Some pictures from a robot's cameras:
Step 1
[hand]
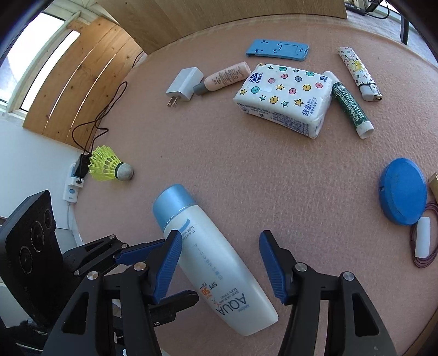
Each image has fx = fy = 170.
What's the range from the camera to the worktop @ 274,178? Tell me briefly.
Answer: Looks like 12.9cm.
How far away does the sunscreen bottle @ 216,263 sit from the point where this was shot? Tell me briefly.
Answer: 11.1cm or so.
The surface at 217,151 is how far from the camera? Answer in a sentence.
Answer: I'd say 16.0cm.
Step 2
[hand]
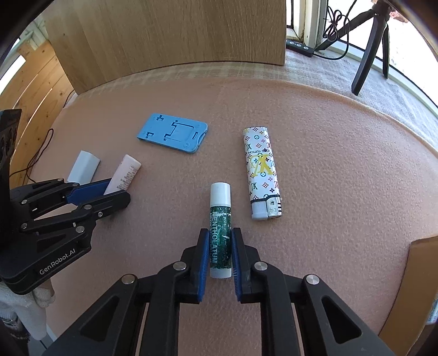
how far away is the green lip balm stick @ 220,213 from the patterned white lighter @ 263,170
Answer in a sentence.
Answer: My estimate is 4.7cm.
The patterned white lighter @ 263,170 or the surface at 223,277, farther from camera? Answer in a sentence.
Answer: The patterned white lighter @ 263,170 is deeper.
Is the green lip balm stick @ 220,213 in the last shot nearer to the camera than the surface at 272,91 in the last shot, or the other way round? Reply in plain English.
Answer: Going with the green lip balm stick @ 220,213 in the last shot.
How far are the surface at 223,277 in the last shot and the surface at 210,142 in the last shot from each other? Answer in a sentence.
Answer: I'd say 11.8cm.
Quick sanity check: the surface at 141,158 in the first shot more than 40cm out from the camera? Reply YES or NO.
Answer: NO
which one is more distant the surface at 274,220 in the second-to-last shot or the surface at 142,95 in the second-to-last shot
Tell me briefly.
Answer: the surface at 142,95 in the second-to-last shot
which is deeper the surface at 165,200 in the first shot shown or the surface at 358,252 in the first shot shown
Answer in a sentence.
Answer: The surface at 165,200 in the first shot shown is the more distant one.
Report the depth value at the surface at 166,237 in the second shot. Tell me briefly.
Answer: Somewhere near 13.5cm.
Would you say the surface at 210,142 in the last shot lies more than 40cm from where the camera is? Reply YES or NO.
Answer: NO
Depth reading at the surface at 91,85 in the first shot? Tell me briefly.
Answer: 33.9cm from the camera.
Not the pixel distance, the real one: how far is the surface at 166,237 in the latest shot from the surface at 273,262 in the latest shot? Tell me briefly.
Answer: Around 8.9cm, point to point.
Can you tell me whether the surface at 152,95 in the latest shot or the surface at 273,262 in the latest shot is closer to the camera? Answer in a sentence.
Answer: The surface at 273,262 in the latest shot is nearer the lens.
